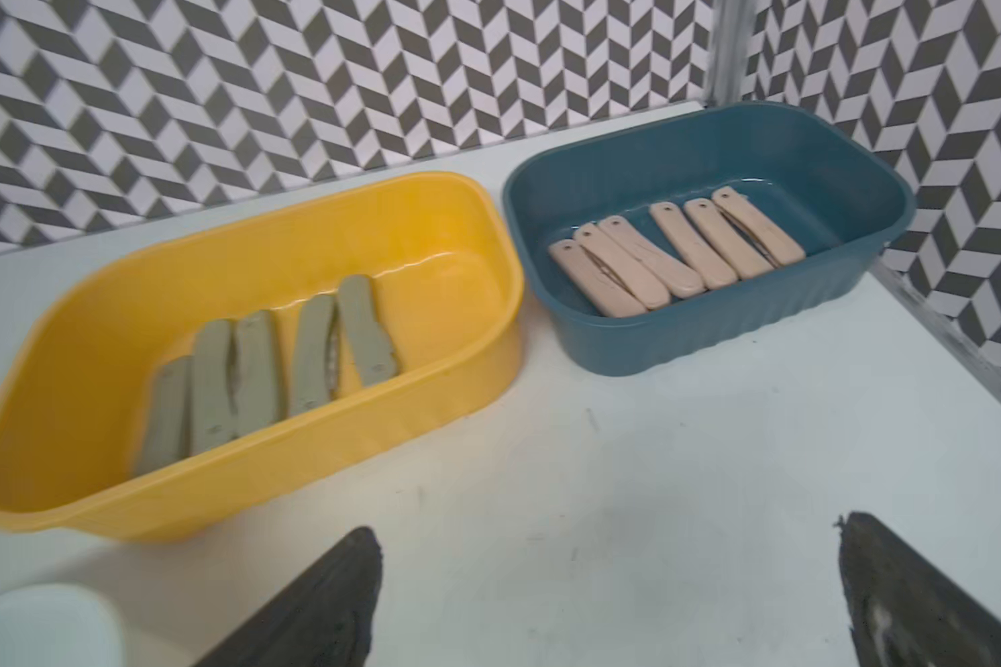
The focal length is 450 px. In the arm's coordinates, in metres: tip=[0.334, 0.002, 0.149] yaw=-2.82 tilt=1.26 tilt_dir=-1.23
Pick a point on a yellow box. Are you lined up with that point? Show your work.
Yellow box: at (252, 498)
Going straight down, the gripper lands at: (588, 659)
Offset right in the image ≈ -0.166 m
Offset up in the image ≈ 0.056 m
Image right, in the arm's axes = (cos(yaw), sin(yaw)) = (cos(-2.82), sin(-2.82)) = (-0.949, -0.316)
Image up, in the arm's axes = (-sin(yaw), cos(yaw)) = (0.316, -0.949)
Move = offset right * image right + offset up * image up = -0.166 * (-0.949, -0.316) + 0.056 * (0.316, -0.949) = (0.175, -0.001) m
Target = tip + move = (0.334, 0.002) + (0.175, -0.001) = (0.509, 0.001) m
Distance to move = sqrt(0.175^2 + (-0.001)^2) = 0.175 m
Lined up (within 0.02 m)? 0.175 >= 0.02, so no
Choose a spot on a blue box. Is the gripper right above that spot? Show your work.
Blue box: at (708, 331)
Going straight down, the gripper lands at: (588, 659)
Offset right in the image ≈ 0.074 m
Offset up in the image ≈ 0.138 m
Image right, in the arm's axes = (cos(yaw), sin(yaw)) = (cos(-2.82), sin(-2.82)) = (-0.949, -0.316)
Image up, in the arm's axes = (-sin(yaw), cos(yaw)) = (0.316, -0.949)
Move = offset right * image right + offset up * image up = 0.074 * (-0.949, -0.316) + 0.138 * (0.316, -0.949) = (-0.027, -0.154) m
Target = tip + move = (0.334, 0.002) + (-0.027, -0.154) = (0.307, -0.152) m
Distance to move = sqrt((-0.027)^2 + (-0.154)^2) = 0.156 m
Lined up (within 0.02 m)? 0.156 >= 0.02, so no
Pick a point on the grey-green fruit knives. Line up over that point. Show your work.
Grey-green fruit knives: at (257, 372)
Going straight down, the gripper lands at: (588, 659)
Offset right in the image ≈ -0.201 m
Offset up in the image ≈ 0.130 m
Image right, in the arm's axes = (cos(yaw), sin(yaw)) = (cos(-2.82), sin(-2.82)) = (-0.949, -0.316)
Image up, in the arm's axes = (-sin(yaw), cos(yaw)) = (0.316, -0.949)
Move = offset right * image right + offset up * image up = -0.201 * (-0.949, -0.316) + 0.130 * (0.316, -0.949) = (0.232, -0.060) m
Target = tip + move = (0.334, 0.002) + (0.232, -0.060) = (0.566, -0.058) m
Distance to move = sqrt(0.232^2 + (-0.060)^2) = 0.240 m
Already lined up (within 0.02 m)? 0.240 >= 0.02, so no
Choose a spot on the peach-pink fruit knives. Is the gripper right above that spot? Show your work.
Peach-pink fruit knives: at (692, 247)
Going straight down, the gripper lands at: (588, 659)
Offset right in the image ≈ 0.083 m
Offset up in the image ≈ 0.221 m
Image right, in the arm's axes = (cos(yaw), sin(yaw)) = (cos(-2.82), sin(-2.82)) = (-0.949, -0.316)
Image up, in the arm's axes = (-sin(yaw), cos(yaw)) = (0.316, -0.949)
Move = offset right * image right + offset up * image up = 0.083 * (-0.949, -0.316) + 0.221 * (0.316, -0.949) = (-0.009, -0.236) m
Target = tip + move = (0.334, 0.002) + (-0.009, -0.236) = (0.325, -0.234) m
Distance to move = sqrt((-0.009)^2 + (-0.236)^2) = 0.236 m
Lined up (within 0.02 m)? 0.236 >= 0.02, so no
